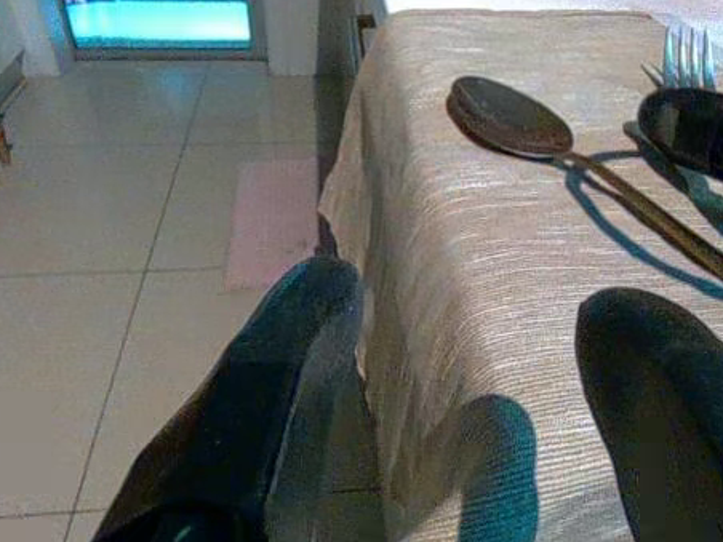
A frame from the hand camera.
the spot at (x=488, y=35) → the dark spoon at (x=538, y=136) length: 0.129 m
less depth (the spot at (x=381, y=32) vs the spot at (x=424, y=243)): the spot at (x=424, y=243)
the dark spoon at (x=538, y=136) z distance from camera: 0.257 m
